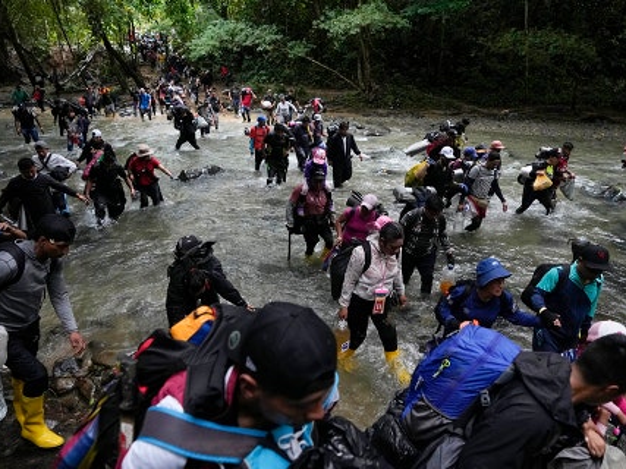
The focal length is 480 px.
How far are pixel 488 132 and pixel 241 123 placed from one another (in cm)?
1106

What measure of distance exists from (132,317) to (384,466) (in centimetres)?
530

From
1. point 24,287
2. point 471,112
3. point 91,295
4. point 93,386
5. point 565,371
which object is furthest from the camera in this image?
point 471,112

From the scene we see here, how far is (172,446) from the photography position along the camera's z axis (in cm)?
143

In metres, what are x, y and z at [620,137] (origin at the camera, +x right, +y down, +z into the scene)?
(12.76, -4.05, 18.93)

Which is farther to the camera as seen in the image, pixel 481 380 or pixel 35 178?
pixel 35 178

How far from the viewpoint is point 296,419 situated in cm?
147

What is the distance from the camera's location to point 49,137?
65.5ft

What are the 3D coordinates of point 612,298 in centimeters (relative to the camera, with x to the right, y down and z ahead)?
(446, 95, 681)

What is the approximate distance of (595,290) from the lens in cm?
394

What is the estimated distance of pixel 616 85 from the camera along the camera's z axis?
25360mm

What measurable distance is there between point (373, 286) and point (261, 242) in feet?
15.2

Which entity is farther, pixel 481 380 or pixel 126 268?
pixel 126 268

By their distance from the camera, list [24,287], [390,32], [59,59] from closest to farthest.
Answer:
[24,287], [390,32], [59,59]

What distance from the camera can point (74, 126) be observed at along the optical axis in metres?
16.6

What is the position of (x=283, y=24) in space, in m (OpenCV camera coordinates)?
(-1.81, -13.48, 31.31)

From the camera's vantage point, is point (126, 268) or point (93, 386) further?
point (126, 268)

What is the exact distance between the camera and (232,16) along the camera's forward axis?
3356 cm

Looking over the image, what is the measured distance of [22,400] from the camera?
157 inches

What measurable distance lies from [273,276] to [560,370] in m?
6.08

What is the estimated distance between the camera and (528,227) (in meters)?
9.69

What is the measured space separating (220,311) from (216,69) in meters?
36.0

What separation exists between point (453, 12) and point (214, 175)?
59.0ft
